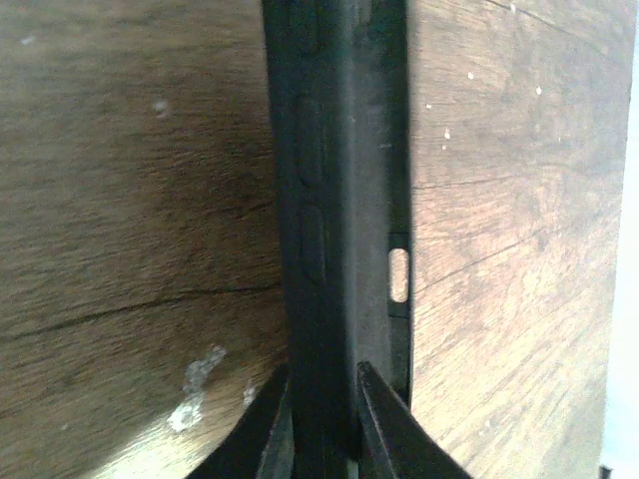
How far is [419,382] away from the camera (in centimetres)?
16.8

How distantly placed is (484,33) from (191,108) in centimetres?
15.3

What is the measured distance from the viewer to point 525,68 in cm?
21.3

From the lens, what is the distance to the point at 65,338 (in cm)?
7.5

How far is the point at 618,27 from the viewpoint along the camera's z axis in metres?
0.340

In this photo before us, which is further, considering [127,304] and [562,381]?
[562,381]

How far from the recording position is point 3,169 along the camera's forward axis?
0.217 ft

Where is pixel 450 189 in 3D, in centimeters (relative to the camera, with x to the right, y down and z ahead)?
(5.5, -2.3, 17.0)

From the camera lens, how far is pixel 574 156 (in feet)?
0.955

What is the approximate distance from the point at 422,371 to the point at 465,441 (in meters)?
0.071

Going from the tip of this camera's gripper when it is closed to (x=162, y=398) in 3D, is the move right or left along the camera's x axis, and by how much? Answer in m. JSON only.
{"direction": "left", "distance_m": 0.038}

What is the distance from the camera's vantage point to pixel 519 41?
0.671ft

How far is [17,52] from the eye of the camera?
6.6cm

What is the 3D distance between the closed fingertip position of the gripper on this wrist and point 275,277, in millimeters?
32

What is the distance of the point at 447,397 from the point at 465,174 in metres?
0.106

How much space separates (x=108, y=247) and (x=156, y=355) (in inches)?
1.05

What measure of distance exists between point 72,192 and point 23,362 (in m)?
0.032

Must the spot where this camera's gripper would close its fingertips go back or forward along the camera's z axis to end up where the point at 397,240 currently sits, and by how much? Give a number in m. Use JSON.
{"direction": "forward", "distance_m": 0.041}

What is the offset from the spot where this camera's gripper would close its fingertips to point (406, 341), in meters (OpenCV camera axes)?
(0.031, 0.003, 0.052)

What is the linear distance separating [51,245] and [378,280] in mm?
91

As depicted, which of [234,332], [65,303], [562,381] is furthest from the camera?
[562,381]

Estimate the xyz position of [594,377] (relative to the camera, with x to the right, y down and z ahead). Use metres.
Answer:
(0.293, 0.146, 0.418)

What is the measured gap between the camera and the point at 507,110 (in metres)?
0.202

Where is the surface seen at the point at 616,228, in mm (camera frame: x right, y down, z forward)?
(317, -16, 419)

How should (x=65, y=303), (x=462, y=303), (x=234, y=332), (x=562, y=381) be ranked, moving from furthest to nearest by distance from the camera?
1. (x=562, y=381)
2. (x=462, y=303)
3. (x=234, y=332)
4. (x=65, y=303)

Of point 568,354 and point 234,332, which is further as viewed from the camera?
point 568,354
